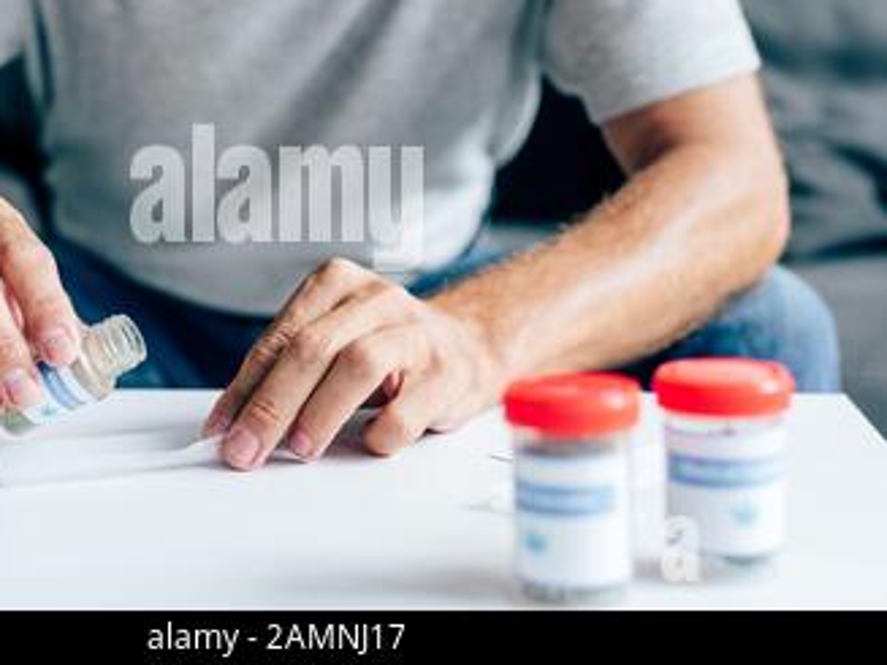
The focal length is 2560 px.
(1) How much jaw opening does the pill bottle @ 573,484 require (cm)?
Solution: approx. 4.1 centimeters
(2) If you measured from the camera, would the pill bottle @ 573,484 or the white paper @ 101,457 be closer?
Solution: the pill bottle
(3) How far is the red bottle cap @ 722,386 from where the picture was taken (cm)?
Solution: approx. 94.4 centimeters
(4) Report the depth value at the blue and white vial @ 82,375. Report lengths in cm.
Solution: approx. 108.0 centimeters
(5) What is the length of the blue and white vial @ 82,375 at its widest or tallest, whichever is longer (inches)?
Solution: approx. 2.8 inches
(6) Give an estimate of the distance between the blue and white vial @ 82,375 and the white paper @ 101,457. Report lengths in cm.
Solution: approx. 4.7 centimeters
